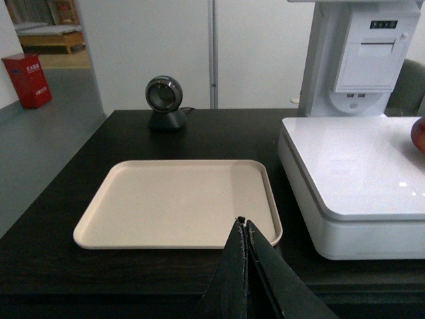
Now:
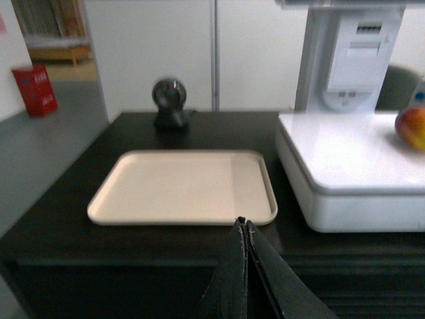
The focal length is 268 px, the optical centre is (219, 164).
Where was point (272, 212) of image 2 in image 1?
[277, 235]
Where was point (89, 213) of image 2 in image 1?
[75, 236]
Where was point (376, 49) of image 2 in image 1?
[391, 46]
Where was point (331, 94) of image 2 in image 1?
[338, 95]
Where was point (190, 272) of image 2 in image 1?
[187, 305]
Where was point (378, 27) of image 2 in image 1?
[394, 22]
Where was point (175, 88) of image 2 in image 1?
[170, 86]
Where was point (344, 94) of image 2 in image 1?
[353, 94]
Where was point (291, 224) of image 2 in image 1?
[297, 247]
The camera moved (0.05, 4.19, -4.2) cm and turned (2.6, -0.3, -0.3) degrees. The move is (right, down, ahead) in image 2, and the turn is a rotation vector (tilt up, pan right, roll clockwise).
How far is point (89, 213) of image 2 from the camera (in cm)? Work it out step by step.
Same point in image 1: (75, 236)
Lens distortion: small
Without the rotation = (75, 236) rotated by (-2.6, 0.3, 0.3) degrees = (74, 248)
Disparity in y = 248 - 213 = 35 px
Pixels from centre = 248 - 164 = 84 px
Depth = (focal length * move down - pixels from centre * move ahead) / disparity = (268 * 4.19 - 84 * (-4.2)) / 35 = (1122.92 - (-352.8)) / 35 = 1475.72 / 35 = 42.2 cm
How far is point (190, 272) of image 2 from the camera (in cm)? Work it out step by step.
Same point in image 1: (187, 305)
Lens distortion: small
Without the rotation = (187, 305) rotated by (-2.6, 0.3, 0.3) degrees = (187, 321)
Disparity in y = 321 - 272 = 49 px
Pixels from centre = 321 - 164 = 157 px
Depth = (focal length * move down - pixels from centre * move ahead) / disparity = (268 * 4.19 - 157 * (-4.2)) / 49 = (1122.92 - (-659.4)) / 49 = 1782.32 / 49 = 36.4 cm
